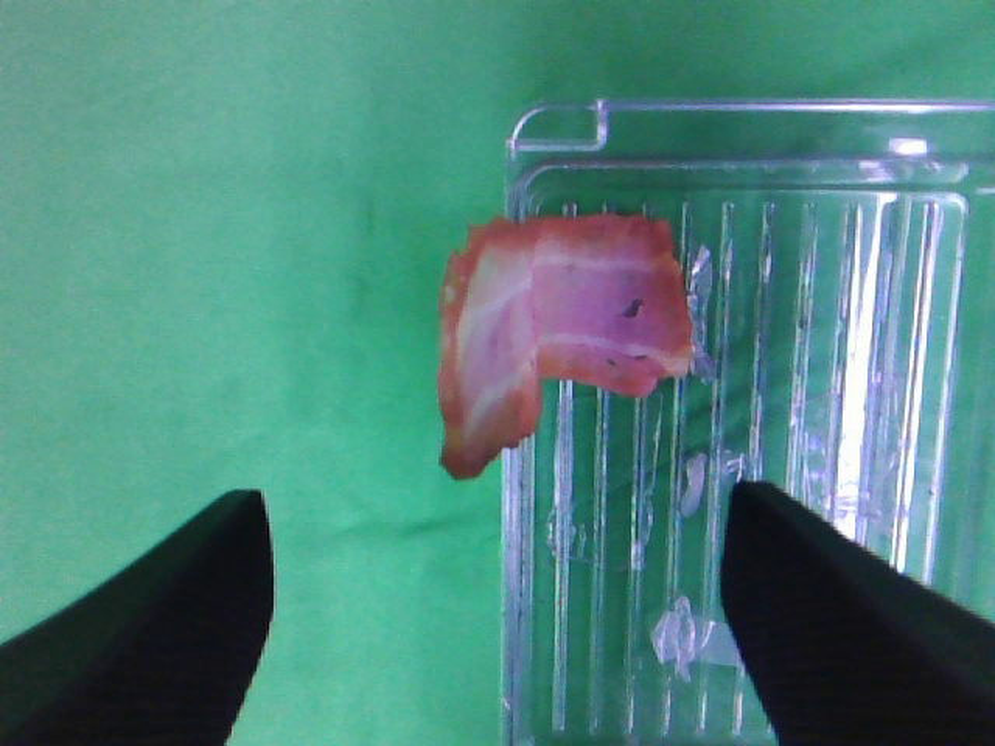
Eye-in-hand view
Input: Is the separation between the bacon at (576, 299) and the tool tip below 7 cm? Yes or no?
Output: No.
